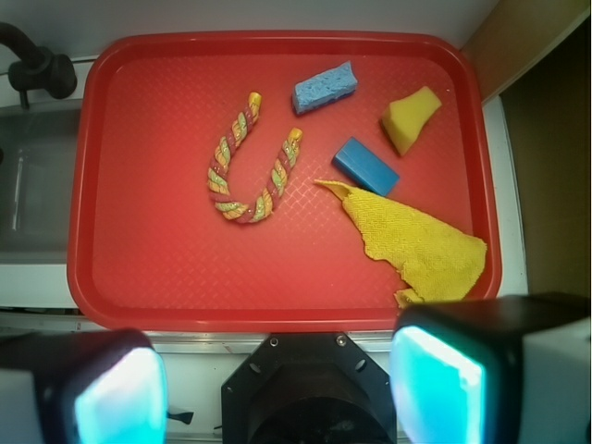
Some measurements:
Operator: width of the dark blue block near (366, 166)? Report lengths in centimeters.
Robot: About 3.3 cm.
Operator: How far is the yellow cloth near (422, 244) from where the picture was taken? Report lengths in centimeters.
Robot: About 27.3 cm.
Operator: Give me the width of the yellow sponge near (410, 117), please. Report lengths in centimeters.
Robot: About 3.7 cm.
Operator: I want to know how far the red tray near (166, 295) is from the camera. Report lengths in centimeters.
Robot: About 27.6 cm.
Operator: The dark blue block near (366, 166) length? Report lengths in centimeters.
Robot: About 6.0 cm.
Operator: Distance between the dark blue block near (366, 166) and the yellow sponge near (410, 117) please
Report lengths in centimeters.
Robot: About 6.2 cm.
